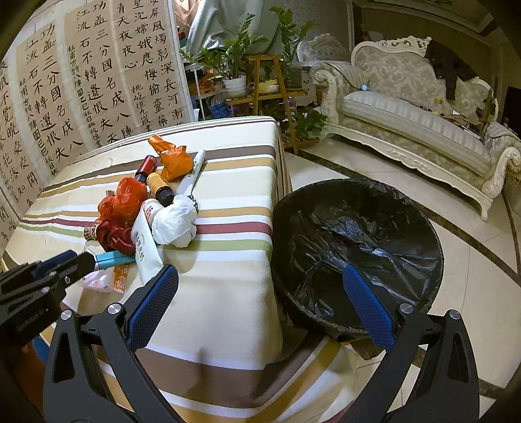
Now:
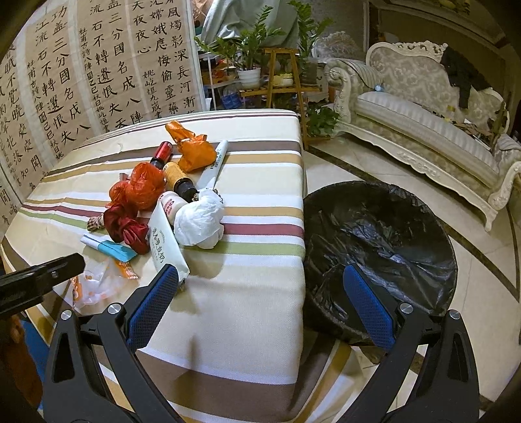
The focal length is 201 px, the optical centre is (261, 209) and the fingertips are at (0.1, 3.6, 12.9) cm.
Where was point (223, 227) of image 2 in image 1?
[196, 228]
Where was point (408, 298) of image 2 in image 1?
[392, 291]
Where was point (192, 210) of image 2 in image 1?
[166, 213]
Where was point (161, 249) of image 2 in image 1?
[141, 249]
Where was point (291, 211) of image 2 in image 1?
[259, 210]
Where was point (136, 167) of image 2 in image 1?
[121, 181]
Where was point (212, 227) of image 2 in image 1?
[184, 227]
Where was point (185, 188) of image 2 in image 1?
[164, 195]
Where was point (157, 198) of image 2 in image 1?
[140, 206]
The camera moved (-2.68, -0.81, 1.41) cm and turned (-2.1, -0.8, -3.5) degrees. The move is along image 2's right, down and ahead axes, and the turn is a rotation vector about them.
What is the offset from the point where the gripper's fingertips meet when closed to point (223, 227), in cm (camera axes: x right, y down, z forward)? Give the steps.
Match in image 1: (196, 228)
Lens distortion: too large to triangulate
Depth by eye ≈ 16.5 cm
Right of the camera = (x - centre x) × depth / focal length = (223 - 261) × 16.5 / 201 = -3.1 cm
Down from the camera = (y - centre y) × depth / focal length = (227 - 209) × 16.5 / 201 = 1.5 cm
From the fingertips = (right, down, depth) - fingertips = (-3.1, 1.5, 16.5) - (0.1, 3.6, 12.9) = (-3.2, -2.1, 3.6) cm
Between the fingers? no
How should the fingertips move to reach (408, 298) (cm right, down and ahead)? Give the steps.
Match in image 1: (392, 291)
Lens distortion: too large to triangulate
Depth by eye ≈ 19.6 cm
Right of the camera ≈ 19.7 cm
Down from the camera ≈ 11.9 cm
From the fingertips = (right, down, depth) - fingertips = (19.7, 11.9, 19.6) - (0.1, 3.6, 12.9) = (19.6, 8.3, 6.7) cm
Between the fingers? no
